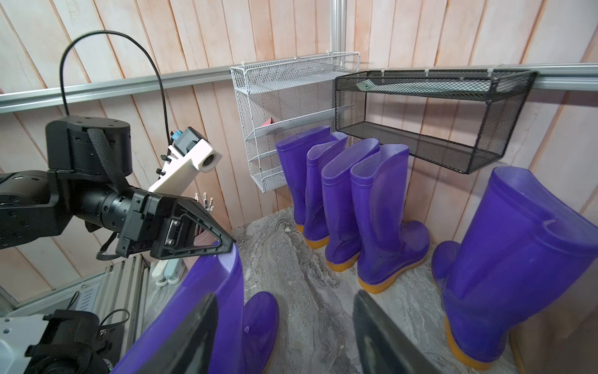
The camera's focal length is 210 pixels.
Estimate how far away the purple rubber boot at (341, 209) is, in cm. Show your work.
Real size ≈ 28.2 cm
Edges: (331, 269), (353, 144)
Size in the image = √((353 − 331)² + (269 − 144)²) = 127 px
Distance = focal length × real size / size in the image = 210 × 28.2 / 127 = 46.6 cm
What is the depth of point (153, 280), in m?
0.556
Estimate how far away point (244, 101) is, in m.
0.592
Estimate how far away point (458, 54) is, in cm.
43.2
